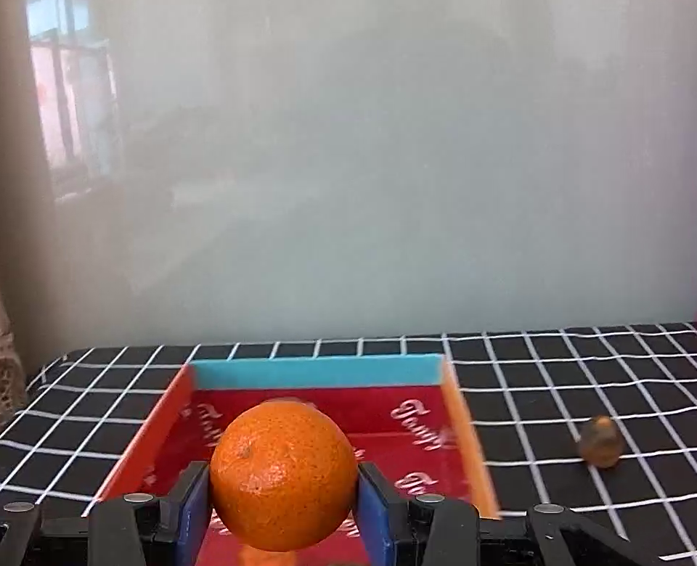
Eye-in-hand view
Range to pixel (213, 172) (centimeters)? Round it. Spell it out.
fifty-one centimetres
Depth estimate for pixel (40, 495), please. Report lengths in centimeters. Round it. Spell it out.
twenty-nine centimetres
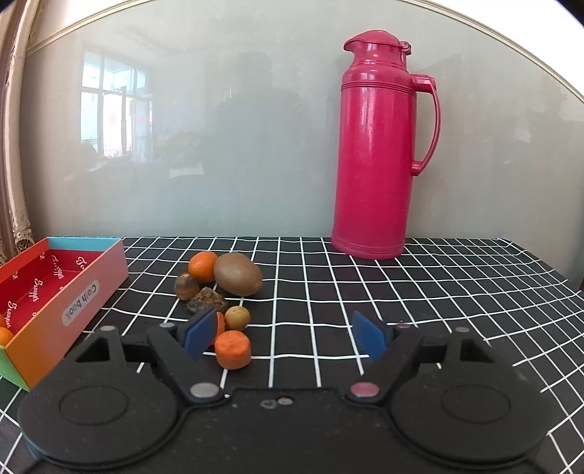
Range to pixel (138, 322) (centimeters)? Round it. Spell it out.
twenty-six centimetres
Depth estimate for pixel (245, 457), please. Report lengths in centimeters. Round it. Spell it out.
four centimetres
